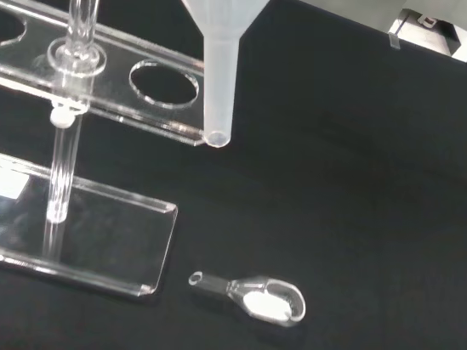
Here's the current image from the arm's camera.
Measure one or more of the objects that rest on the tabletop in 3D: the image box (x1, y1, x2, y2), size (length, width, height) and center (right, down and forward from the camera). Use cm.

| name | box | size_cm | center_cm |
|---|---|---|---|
| clear plastic scoop | [189, 272, 305, 327] | [10.4, 2.6, 2.8] | [1.4, 10.6, 46.2] |

